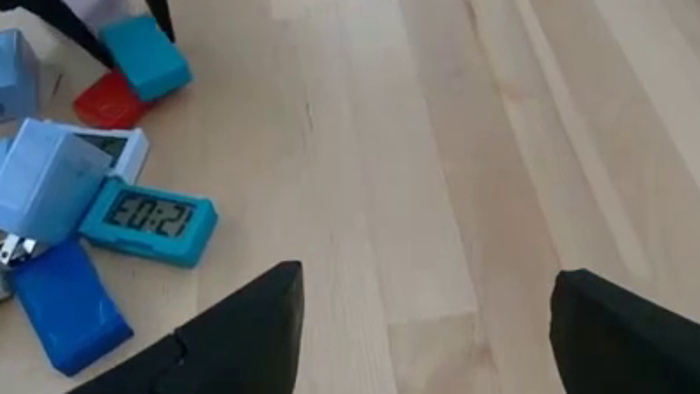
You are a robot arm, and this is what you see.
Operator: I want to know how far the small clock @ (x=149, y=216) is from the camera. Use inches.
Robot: 12.2 inches
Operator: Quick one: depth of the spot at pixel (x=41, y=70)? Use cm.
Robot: 39.6 centimetres
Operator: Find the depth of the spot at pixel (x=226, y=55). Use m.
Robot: 0.394 metres
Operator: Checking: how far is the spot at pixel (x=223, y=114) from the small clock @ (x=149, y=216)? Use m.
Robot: 0.087 metres
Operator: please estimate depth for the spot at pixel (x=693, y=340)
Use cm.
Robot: 7.1 centimetres
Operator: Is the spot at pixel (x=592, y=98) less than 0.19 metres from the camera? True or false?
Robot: false
